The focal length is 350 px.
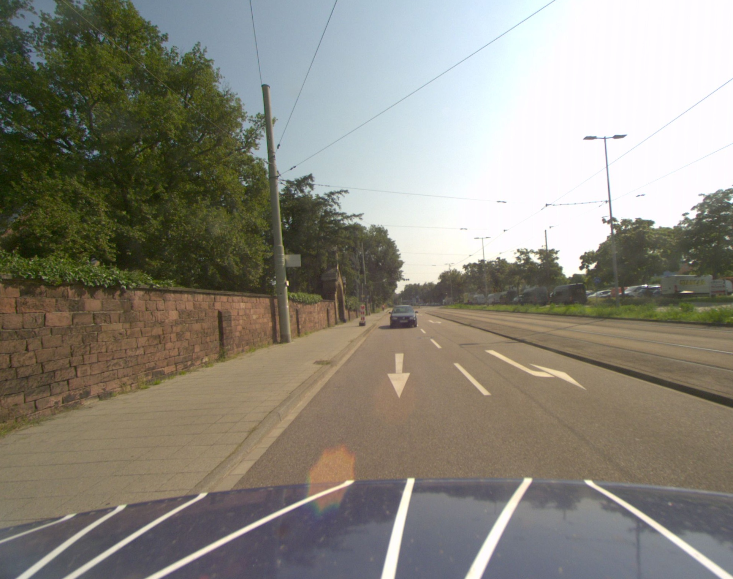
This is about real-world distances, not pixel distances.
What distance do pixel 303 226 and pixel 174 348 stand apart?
72.0 ft

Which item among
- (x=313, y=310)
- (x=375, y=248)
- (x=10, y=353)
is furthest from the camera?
(x=375, y=248)

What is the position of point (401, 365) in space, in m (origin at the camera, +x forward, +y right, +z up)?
(9.04, 0.97, -2.03)

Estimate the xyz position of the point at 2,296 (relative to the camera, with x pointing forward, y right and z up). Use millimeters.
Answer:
(5110, -4590, -118)

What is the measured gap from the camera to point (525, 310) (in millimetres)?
29018

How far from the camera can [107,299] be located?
22.1 feet

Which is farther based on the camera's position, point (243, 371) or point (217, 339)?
point (217, 339)

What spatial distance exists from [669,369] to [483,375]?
147 inches

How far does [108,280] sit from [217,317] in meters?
3.49

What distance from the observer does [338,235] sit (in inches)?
1198

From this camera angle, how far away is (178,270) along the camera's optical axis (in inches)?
781

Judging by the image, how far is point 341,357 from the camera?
34.3 feet

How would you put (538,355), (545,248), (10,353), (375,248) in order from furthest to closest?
(375,248) → (545,248) → (538,355) → (10,353)

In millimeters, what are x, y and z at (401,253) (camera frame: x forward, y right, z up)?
(70852, 7584, 7358)

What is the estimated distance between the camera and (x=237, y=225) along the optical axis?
68.3ft

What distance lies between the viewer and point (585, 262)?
112ft

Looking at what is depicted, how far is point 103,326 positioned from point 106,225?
41.6 feet

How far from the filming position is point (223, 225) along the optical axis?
2144 centimetres

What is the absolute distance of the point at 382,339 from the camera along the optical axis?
15866 mm

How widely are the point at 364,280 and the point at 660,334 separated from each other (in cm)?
5254

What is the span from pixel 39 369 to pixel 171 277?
14.6 meters

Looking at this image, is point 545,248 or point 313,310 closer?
point 313,310
